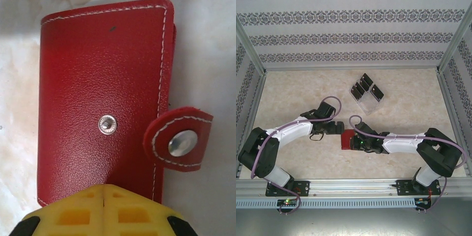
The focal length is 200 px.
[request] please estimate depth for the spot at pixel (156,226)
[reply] 6 cm
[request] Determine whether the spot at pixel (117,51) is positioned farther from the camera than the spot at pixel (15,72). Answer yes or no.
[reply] no
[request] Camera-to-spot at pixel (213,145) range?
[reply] 9 cm
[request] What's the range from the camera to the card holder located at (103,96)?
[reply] 9 cm
